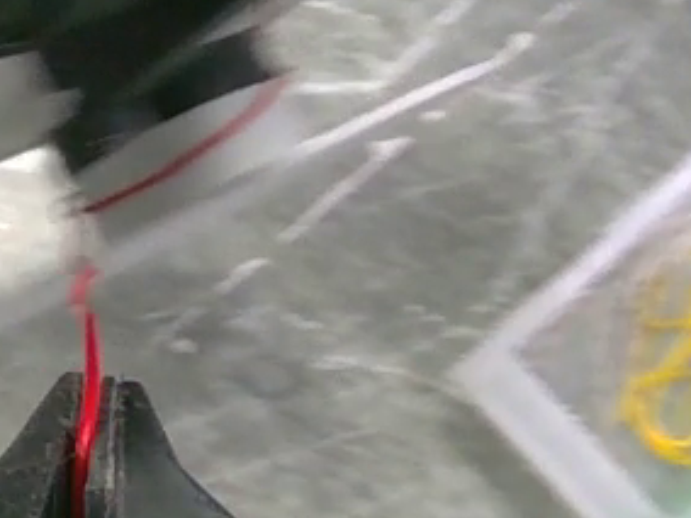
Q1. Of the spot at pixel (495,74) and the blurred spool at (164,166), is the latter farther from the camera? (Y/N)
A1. N.

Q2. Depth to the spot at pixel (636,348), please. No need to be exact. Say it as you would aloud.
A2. Five hundred seventy millimetres.

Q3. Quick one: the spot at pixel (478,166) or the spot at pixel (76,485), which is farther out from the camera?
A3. The spot at pixel (478,166).

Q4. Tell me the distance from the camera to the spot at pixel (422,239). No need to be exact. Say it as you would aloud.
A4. Five hundred sixty-seven millimetres.

